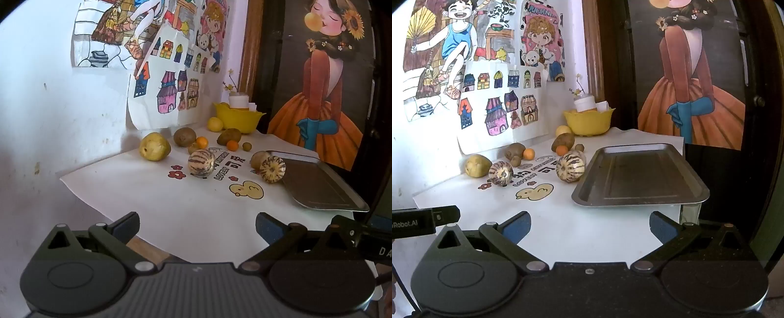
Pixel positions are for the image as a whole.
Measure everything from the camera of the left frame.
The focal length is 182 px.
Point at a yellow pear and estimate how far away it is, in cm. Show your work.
Location: (154, 147)
Opposite edges: (143, 137), (164, 158)
Span in pixels = sqrt((164 - 143)^2 + (158 - 137)^2) = 30 px
True span ≈ 5.7 cm
Distance from the camera = focal length * true span / span in pixels = 182 * 5.7 / 30 = 34.6 cm
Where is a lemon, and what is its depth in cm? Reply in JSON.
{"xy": [215, 124], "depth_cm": 65.5}
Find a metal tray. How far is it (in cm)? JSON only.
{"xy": [318, 186], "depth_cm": 36.0}
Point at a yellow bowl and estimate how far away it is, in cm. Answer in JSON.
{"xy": [237, 119], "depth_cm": 65.5}
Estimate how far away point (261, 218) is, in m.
0.12
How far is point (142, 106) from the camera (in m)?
0.37
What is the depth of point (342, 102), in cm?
72.8
